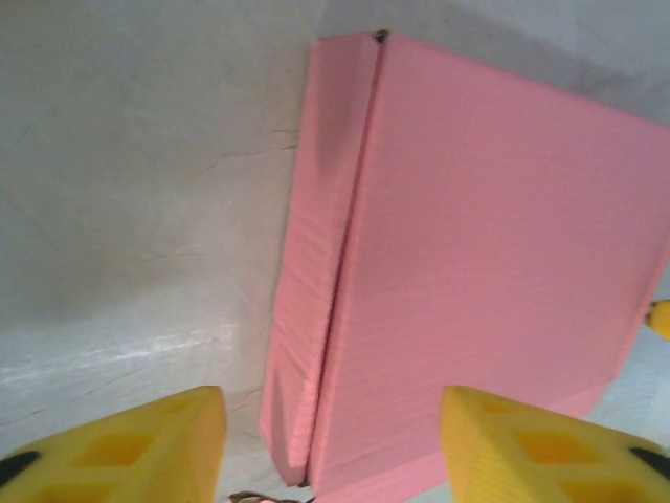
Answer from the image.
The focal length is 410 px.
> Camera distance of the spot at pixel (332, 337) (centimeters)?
11 cm
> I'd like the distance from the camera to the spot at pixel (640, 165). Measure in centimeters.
17 cm
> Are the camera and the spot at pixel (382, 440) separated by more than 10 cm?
Yes
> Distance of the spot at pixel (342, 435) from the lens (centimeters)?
13 cm
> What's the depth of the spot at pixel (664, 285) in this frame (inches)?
12 in
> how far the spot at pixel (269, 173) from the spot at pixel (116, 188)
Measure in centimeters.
4 cm
